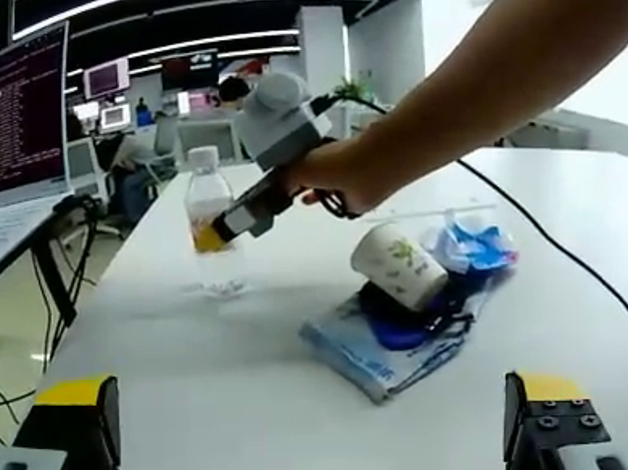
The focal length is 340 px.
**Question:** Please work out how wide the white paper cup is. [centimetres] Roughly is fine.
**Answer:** 6 centimetres

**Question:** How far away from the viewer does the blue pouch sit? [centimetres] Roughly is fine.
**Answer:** 30 centimetres

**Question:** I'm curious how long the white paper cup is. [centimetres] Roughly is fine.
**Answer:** 9 centimetres

